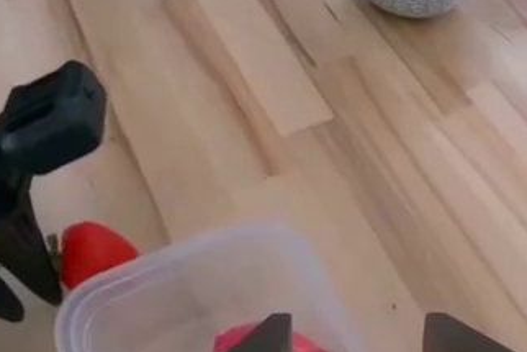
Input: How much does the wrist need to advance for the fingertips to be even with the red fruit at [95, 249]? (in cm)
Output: 17.1 centimetres
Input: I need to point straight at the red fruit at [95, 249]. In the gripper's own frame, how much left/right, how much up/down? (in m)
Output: Left: 0.130 metres, then down: 0.050 metres
